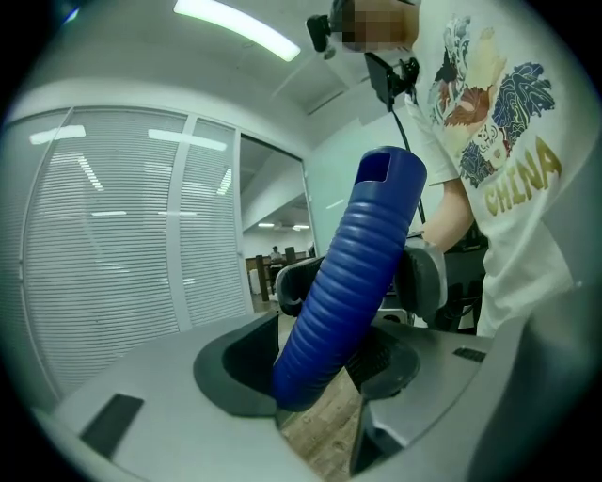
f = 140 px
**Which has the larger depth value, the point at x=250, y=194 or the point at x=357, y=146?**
point at x=250, y=194

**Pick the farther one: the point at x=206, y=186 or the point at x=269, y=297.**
point at x=269, y=297

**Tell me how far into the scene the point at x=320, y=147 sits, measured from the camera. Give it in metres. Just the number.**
1.62

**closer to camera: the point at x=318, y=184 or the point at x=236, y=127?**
point at x=236, y=127

